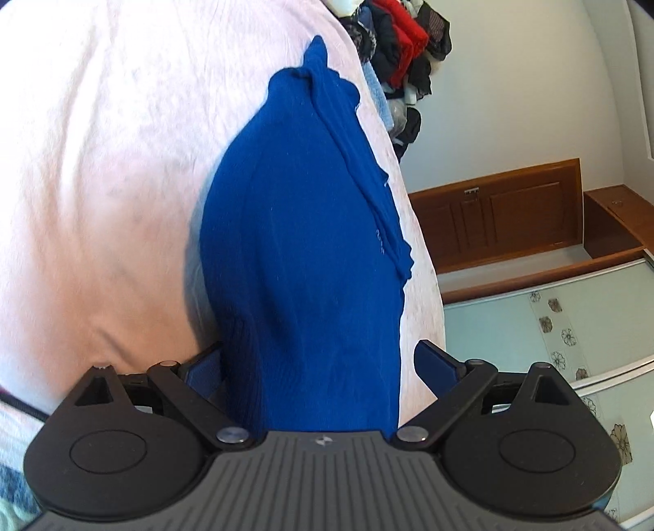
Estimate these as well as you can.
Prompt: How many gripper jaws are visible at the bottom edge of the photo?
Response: Two gripper jaws are visible.

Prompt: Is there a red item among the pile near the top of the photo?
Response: Yes, there is a red item in the pile.

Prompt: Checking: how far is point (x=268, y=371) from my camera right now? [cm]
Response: 17.0 centimeters

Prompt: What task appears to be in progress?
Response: The gripper appears to be handling a piece of clothing on a bed, possibly to fold or arrange it.

